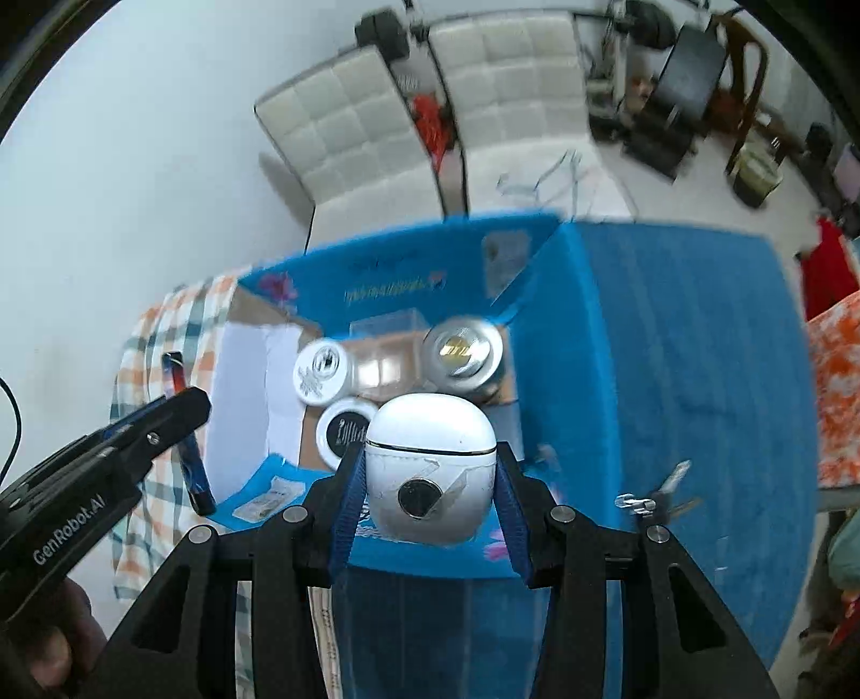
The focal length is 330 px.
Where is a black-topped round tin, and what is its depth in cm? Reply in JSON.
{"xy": [344, 428], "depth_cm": 28.7}
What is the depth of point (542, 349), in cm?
25.7
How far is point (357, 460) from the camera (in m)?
0.101
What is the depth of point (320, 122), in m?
0.700
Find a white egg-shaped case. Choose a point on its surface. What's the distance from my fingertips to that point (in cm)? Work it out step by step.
Where the fingertips would meet: pixel (429, 455), depth ≈ 12.9 cm
White egg-shaped case: pixel (430, 463), depth ≈ 9.5 cm
Forward = object depth - fingertip depth = 9.5 - 12.9 = -3.4 cm
Right of the fingertips ≈ 0.0 cm
Down from the fingertips ≈ -0.7 cm
Distance = √(forward² + right² + down²) = √((-3.4)² + 0.0² + (-0.7)²) = 3.5 cm
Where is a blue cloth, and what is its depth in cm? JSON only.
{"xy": [699, 377], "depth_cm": 23.7}
